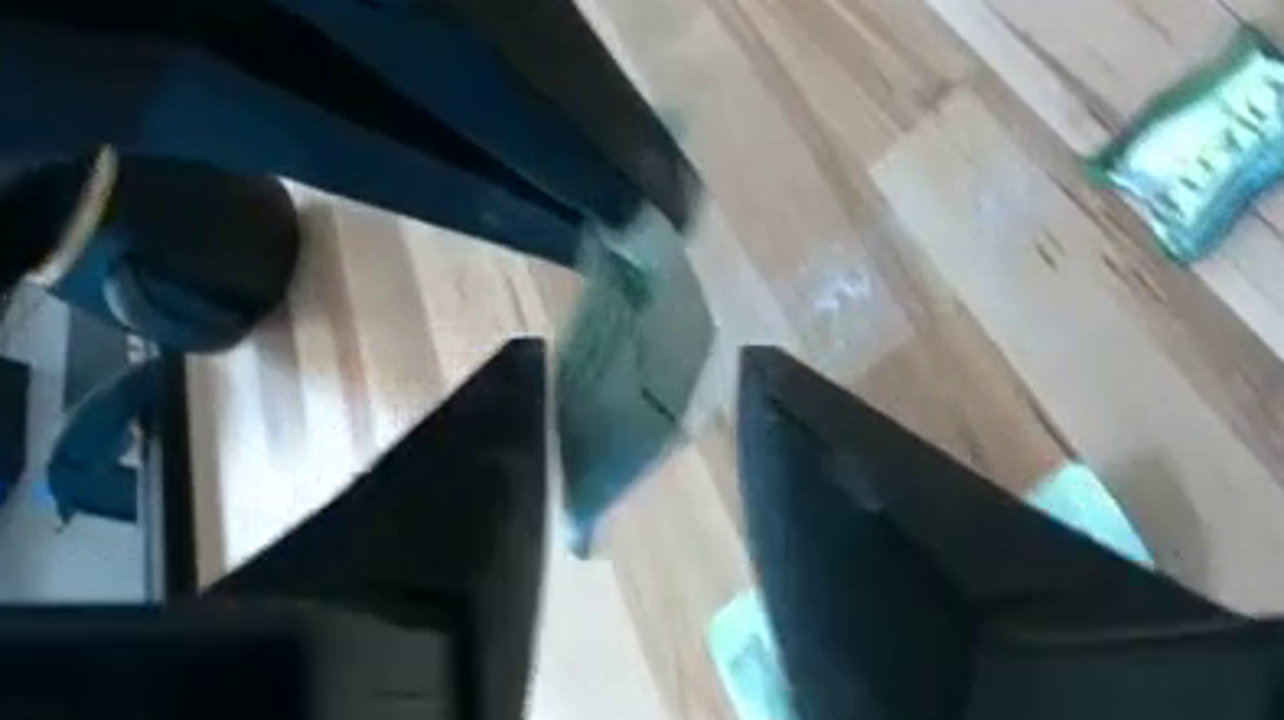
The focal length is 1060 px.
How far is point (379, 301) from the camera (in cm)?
47.1
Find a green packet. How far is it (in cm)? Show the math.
Position in the image: (1259, 112)
Edge pixels: (1184, 78), (1272, 183)
Size in pixels = sqrt((1272 - 1184)^2 + (183 - 78)^2) = 137 px
True size: about 3.1 cm
Depth = focal length * true size / size in pixels = 1060 * 3.1 / 137 = 24.0 cm
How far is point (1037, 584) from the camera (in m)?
0.061
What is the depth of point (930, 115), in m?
0.293
